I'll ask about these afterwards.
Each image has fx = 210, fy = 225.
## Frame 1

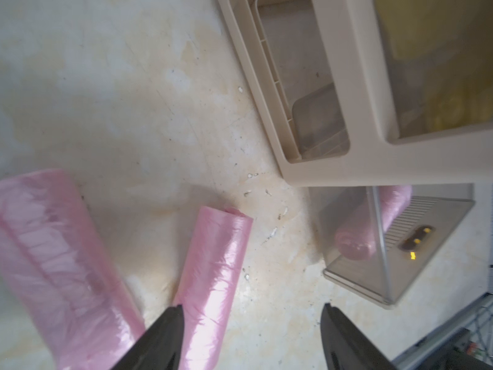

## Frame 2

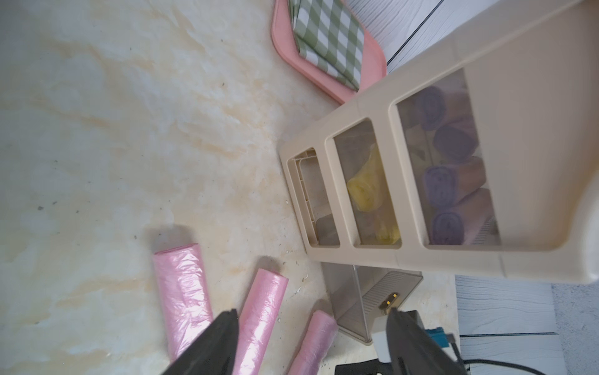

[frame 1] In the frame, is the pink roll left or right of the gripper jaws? left
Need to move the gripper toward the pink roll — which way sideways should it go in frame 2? left
